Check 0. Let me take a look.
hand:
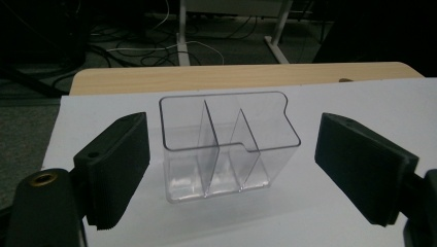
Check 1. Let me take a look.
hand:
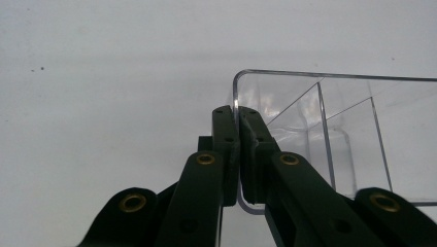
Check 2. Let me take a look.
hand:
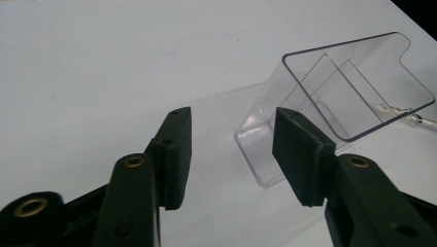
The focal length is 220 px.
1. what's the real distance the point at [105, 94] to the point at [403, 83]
26.1 cm.
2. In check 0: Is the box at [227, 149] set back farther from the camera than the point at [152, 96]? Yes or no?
No.
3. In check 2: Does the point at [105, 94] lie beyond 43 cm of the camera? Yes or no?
No.
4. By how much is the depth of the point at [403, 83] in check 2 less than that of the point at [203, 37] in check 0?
166.0 cm.
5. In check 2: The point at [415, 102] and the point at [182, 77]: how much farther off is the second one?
5.7 cm.
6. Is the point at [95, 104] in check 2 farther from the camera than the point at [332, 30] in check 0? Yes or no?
No.
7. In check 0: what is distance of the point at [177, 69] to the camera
43.9 cm.
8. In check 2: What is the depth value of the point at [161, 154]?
7.7 cm.
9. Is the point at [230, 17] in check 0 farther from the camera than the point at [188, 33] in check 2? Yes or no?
Yes.
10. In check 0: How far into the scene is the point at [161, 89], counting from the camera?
39.4 cm.
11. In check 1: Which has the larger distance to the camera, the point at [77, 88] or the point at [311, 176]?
The point at [77, 88].
